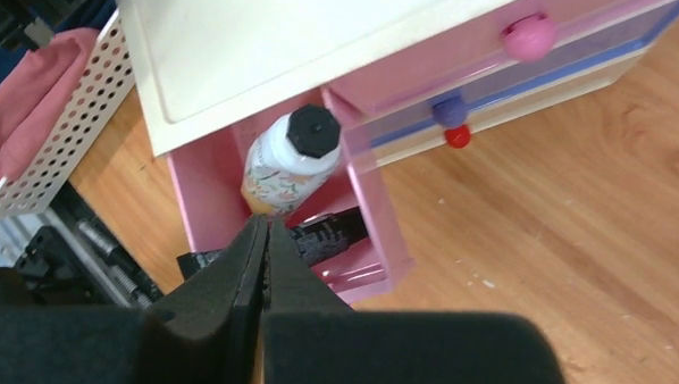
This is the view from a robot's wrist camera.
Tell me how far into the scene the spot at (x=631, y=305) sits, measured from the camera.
0.361 metres
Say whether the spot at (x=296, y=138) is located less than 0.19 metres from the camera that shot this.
Yes
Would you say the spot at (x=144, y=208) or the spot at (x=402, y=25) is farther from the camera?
The spot at (x=144, y=208)
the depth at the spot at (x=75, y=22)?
0.412 metres
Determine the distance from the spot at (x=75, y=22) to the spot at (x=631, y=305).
0.499 metres
